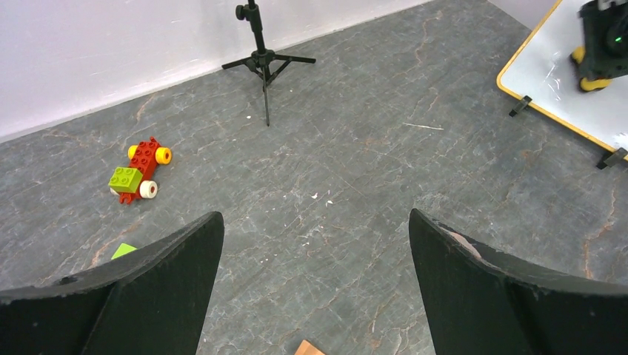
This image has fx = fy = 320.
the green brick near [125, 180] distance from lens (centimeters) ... 45.4
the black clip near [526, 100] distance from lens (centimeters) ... 53.8
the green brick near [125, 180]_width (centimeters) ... 3.8
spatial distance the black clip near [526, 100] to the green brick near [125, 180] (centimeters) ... 64.8
